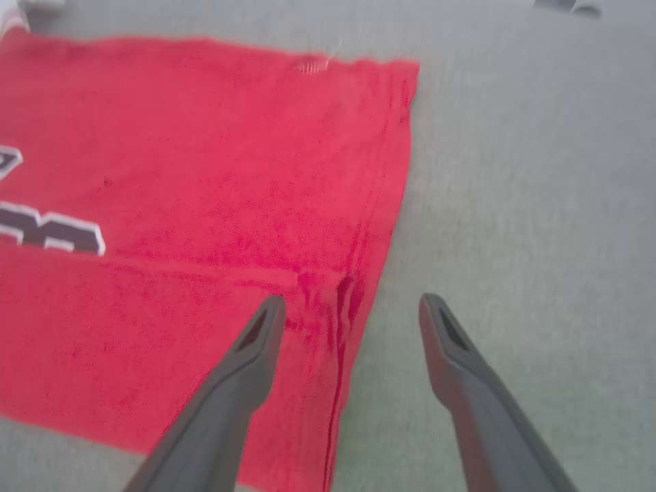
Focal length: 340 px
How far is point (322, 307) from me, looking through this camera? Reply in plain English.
Estimated at 16.9 centimeters.
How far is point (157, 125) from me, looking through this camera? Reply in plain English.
Estimated at 21.8 centimeters.
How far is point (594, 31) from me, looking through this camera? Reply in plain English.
Estimated at 26.1 centimeters.
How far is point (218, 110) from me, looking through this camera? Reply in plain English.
Estimated at 22.3 centimeters.
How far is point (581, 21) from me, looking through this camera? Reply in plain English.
Estimated at 26.6 centimeters.
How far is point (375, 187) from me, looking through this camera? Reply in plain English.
Estimated at 19.9 centimeters.
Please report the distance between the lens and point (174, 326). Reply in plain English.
The camera is 17.4 centimeters from point (174, 326).
